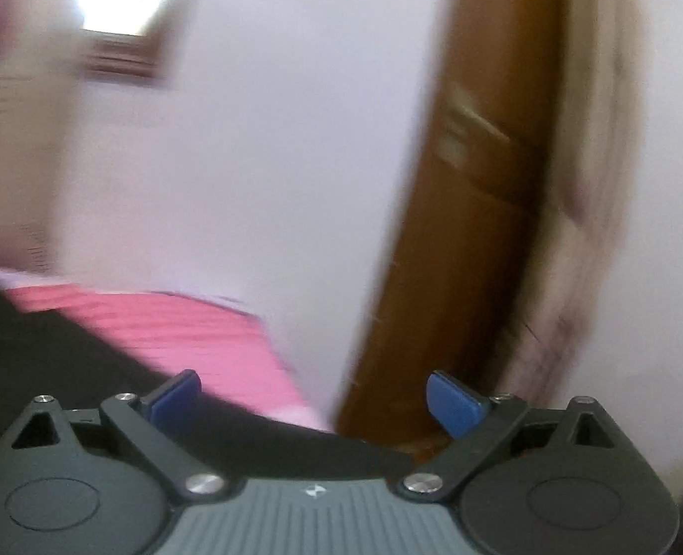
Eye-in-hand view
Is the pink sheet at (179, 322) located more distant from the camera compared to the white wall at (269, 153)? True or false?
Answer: False
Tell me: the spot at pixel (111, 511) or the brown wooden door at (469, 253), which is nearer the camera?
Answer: spot at pixel (111, 511)
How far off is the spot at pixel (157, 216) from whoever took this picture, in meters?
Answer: 0.517
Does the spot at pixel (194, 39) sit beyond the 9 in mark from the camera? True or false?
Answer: True
